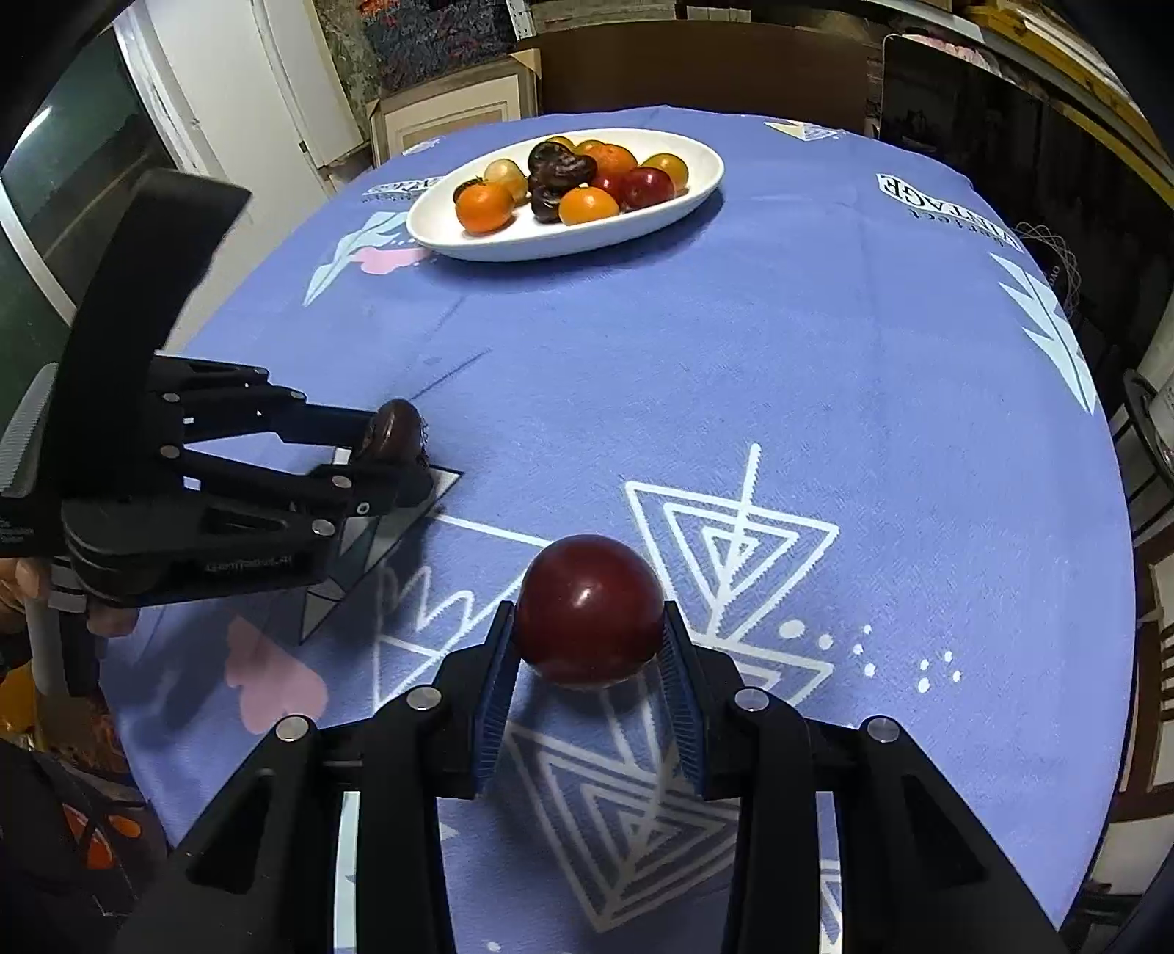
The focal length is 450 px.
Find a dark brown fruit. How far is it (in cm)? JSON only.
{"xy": [588, 610], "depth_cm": 9.8}
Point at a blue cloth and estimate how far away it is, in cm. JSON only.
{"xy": [825, 395], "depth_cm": 18.5}
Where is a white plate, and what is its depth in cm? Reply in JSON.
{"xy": [434, 227], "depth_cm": 30.5}
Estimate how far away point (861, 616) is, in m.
0.139
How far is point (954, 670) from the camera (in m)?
0.119
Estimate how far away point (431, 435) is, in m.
0.215
